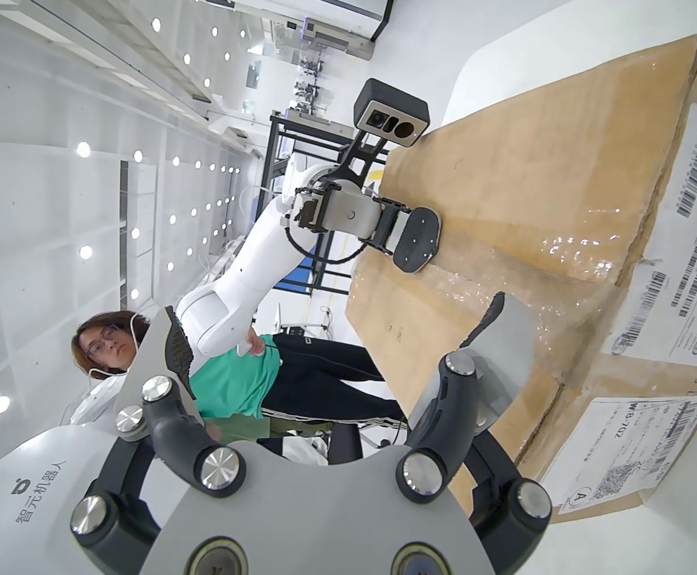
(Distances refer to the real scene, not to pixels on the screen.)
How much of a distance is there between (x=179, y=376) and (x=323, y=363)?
3.608 feet

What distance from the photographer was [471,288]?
185 millimetres

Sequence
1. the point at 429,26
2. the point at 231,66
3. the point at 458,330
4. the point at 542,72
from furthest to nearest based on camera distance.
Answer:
the point at 231,66, the point at 429,26, the point at 542,72, the point at 458,330

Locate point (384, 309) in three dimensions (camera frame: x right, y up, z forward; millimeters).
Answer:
(35, -26, 310)

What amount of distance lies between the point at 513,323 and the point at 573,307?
1.92 inches

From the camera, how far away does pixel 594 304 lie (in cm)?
10.9

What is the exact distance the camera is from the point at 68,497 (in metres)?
0.27

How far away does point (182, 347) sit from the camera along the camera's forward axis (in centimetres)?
10.1

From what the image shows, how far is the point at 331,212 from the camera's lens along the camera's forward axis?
0.858 ft

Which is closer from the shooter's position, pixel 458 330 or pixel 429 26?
pixel 458 330

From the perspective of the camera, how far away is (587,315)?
0.11 m

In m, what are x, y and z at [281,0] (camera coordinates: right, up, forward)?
(-0.886, 3.814, 3.291)

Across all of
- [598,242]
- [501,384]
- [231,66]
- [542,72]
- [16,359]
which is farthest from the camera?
[231,66]

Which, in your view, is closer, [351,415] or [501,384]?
[501,384]

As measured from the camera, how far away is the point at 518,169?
15.8 centimetres

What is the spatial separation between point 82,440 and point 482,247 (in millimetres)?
536

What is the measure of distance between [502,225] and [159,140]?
19.157 feet

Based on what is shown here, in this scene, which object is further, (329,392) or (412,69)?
(412,69)

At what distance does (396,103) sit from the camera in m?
0.24

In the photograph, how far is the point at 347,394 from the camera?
1156 mm

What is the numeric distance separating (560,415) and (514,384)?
0.216ft

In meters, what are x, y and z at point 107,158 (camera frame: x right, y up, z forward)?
(-3.486, 1.861, 3.547)

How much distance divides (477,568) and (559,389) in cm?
9.9
